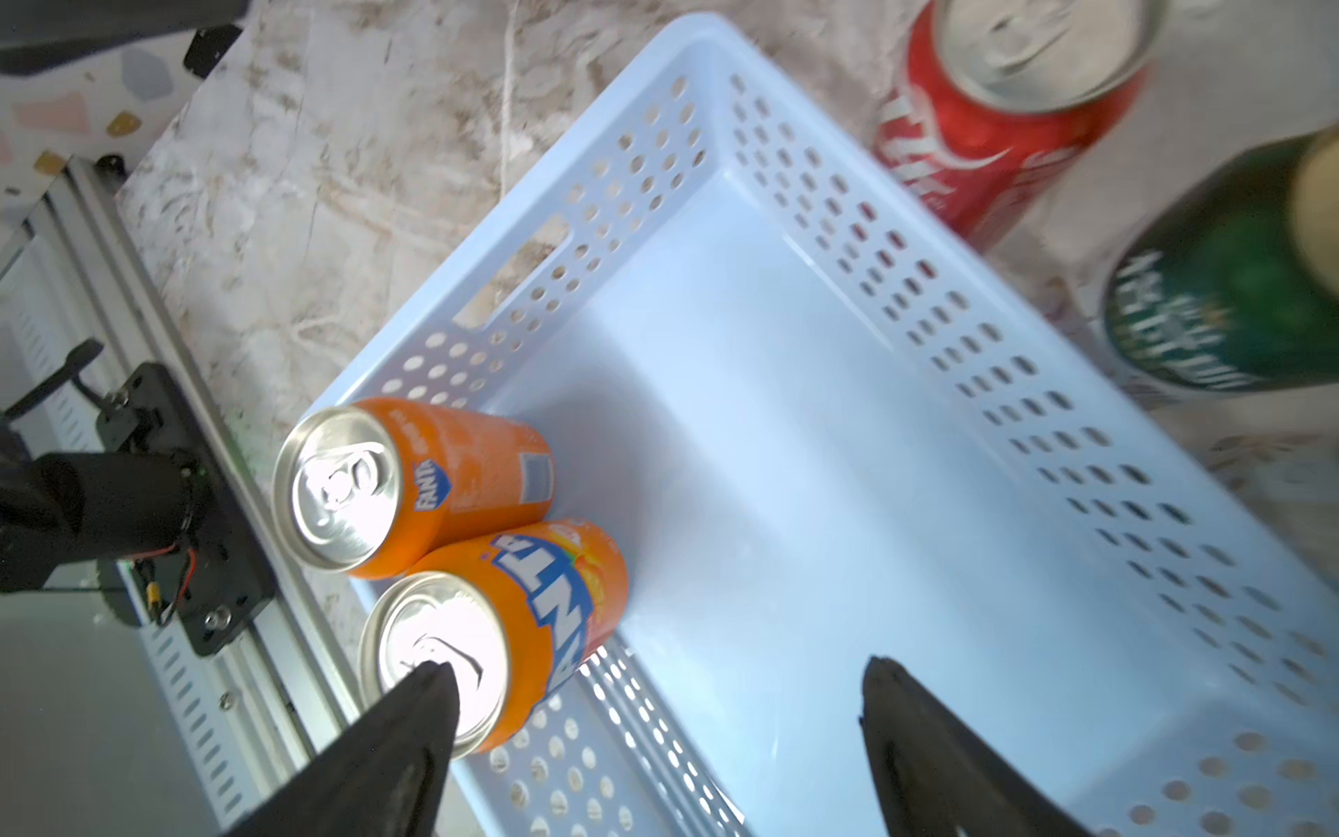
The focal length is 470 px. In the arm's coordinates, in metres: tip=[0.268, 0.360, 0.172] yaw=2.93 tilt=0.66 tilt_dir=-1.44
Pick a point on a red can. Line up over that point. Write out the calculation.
Red can: pixel (1020, 77)
Where the gripper would land: (737, 570)
Error right in the image ≈ 0.090 m
Error up in the image ≈ 0.140 m
Image right, in the arm's axes = (cos(yaw), sin(yaw)) = (cos(2.93), sin(2.93)) = (-0.978, 0.210)
Image up, in the arm's axes = (-sin(yaw), cos(yaw)) = (-0.210, -0.978)
Move = error right · image right + error up · image up = 0.090 · (-0.978, 0.210) + 0.140 · (-0.210, -0.978) = (-0.117, -0.118) m
Goal = tip + move = (0.268, 0.360) + (-0.117, -0.118) = (0.151, 0.242) m
Distance to move = √((-0.117)² + (-0.118)²) = 0.166 m
Lined up before the move (within 0.02 m)? 0.166 ≥ 0.02, so no
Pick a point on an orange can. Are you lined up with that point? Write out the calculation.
Orange can: pixel (509, 605)
Where the gripper would land: (737, 570)
Error right in the image ≈ -0.061 m
Error up in the image ≈ 0.002 m
Image right, in the arm's axes = (cos(yaw), sin(yaw)) = (cos(2.93), sin(2.93)) = (-0.978, 0.210)
Image up, in the arm's axes = (-sin(yaw), cos(yaw)) = (-0.210, -0.978)
Move = error right · image right + error up · image up = -0.061 · (-0.978, 0.210) + 0.002 · (-0.210, -0.978) = (0.059, -0.015) m
Goal = tip + move = (0.268, 0.360) + (0.059, -0.015) = (0.327, 0.345) m
Distance to move = √(0.059² + (-0.015)²) = 0.061 m
Lined up (within 0.02 m)? 0.061 ≥ 0.02, so no
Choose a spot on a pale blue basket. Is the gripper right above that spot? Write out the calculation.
Pale blue basket: pixel (862, 472)
Where the gripper would land: (737, 570)
Error right in the image ≈ 0.061 m
Error up in the image ≈ 0.046 m
Image right, in the arm's axes = (cos(yaw), sin(yaw)) = (cos(2.93), sin(2.93)) = (-0.978, 0.210)
Image up, in the arm's axes = (-sin(yaw), cos(yaw)) = (-0.210, -0.978)
Move = error right · image right + error up · image up = 0.061 · (-0.978, 0.210) + 0.046 · (-0.210, -0.978) = (-0.069, -0.032) m
Goal = tip + move = (0.268, 0.360) + (-0.069, -0.032) = (0.199, 0.328) m
Distance to move = √((-0.069)² + (-0.032)²) = 0.076 m
Lined up (within 0.02 m)? 0.076 ≥ 0.02, so no
